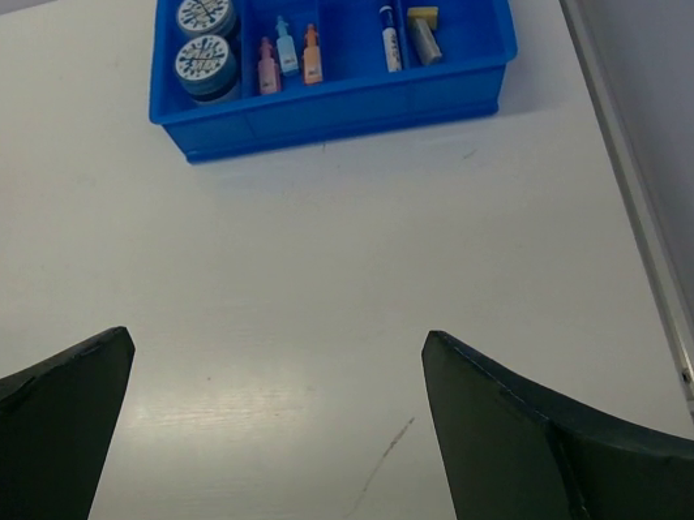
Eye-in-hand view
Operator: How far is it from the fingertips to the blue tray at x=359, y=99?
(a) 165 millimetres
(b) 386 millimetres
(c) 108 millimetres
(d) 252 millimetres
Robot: b
